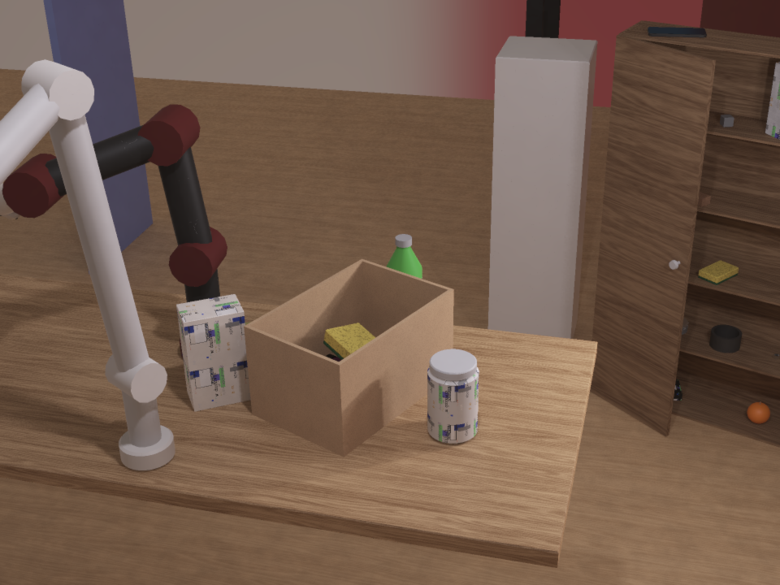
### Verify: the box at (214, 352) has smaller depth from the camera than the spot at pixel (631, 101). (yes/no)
Yes.

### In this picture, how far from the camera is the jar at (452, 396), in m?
1.68m.

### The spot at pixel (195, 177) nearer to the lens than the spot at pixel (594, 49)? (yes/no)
Yes.

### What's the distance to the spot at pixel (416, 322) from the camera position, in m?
It's about 1.76m away.

